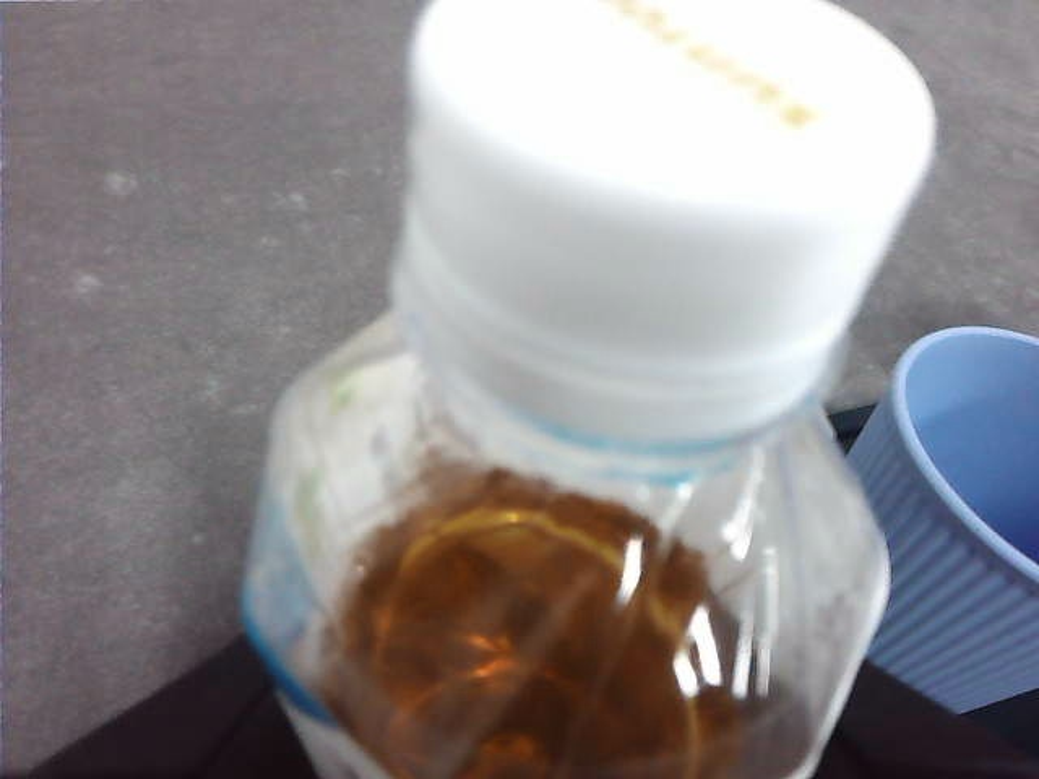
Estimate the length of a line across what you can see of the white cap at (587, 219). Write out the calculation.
Actual span ~ 28.0 cm
Endpoints: (405, 219), (898, 219)
Span in pixels = 898 - 405 = 493 px
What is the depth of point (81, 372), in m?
0.280
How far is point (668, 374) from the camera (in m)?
0.326
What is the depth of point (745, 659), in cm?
9.2
